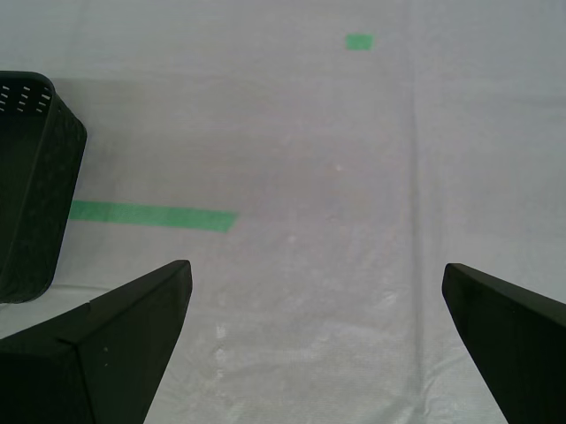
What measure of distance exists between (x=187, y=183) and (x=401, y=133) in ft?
0.72

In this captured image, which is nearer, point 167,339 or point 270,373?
point 167,339

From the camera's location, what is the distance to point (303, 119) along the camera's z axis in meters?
0.35

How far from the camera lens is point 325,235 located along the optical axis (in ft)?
1.02

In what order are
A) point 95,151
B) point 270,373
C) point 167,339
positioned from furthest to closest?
1. point 95,151
2. point 270,373
3. point 167,339

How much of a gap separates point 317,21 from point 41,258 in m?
0.38

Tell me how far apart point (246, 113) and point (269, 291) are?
0.19 metres

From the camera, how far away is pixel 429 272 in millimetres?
304

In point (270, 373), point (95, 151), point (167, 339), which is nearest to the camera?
point (167, 339)

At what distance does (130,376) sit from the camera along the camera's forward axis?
0.240ft

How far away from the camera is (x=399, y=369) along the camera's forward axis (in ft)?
0.93

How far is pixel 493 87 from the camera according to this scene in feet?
1.18

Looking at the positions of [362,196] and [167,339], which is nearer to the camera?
[167,339]

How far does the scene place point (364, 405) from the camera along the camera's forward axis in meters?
0.28

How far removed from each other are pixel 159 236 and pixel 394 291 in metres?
0.22

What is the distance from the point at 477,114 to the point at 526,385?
34.0cm

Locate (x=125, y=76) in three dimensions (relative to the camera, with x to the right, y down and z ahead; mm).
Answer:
(-184, -155, 382)

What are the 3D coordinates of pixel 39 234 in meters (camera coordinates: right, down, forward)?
(-0.230, 0.019, 0.312)

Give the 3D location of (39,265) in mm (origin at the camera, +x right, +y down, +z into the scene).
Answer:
(-231, 48, 314)

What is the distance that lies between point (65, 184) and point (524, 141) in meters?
0.47

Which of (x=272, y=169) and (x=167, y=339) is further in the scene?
(x=272, y=169)

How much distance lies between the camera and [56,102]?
32.3cm

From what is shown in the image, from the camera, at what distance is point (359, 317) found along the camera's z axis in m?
0.29
